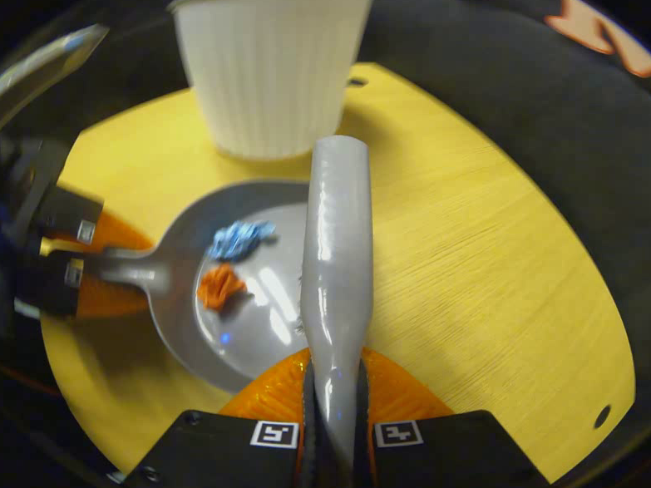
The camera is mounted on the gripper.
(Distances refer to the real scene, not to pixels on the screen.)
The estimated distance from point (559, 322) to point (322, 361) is 29 centimeters.
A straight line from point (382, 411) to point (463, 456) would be 4 centimeters long.
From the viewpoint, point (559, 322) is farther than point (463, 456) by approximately 16 centimeters.
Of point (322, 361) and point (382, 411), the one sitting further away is point (322, 361).
